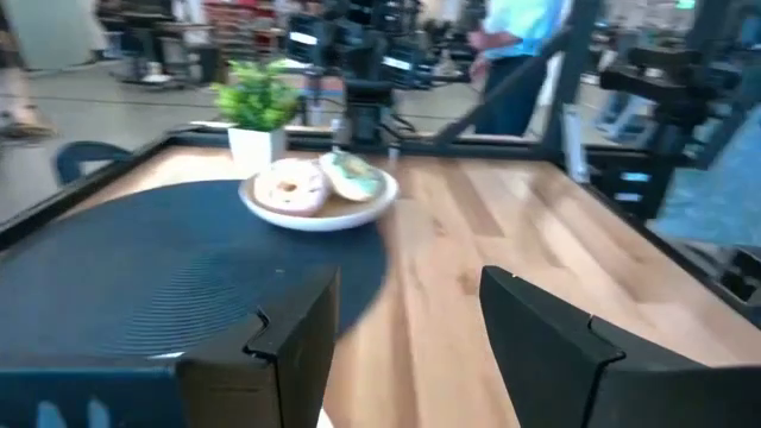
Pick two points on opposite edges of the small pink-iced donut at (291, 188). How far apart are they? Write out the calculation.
Real size ≈ 9.0 cm
Edge pixels: (255, 180), (329, 193)
Apparent size = √((329 − 255)² + (193 − 180)²) = 75 px
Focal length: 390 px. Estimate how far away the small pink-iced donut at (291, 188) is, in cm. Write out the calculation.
Distance = focal length × real size / apparent size = 390 × 9.0 / 75 = 46.8 cm
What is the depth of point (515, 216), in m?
0.531
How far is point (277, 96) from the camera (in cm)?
58.8
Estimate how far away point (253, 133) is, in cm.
59.0
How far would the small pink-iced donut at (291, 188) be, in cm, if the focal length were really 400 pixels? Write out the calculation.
Distance = focal length × real size / apparent size = 400 × 9.0 / 75 = 48.0 cm
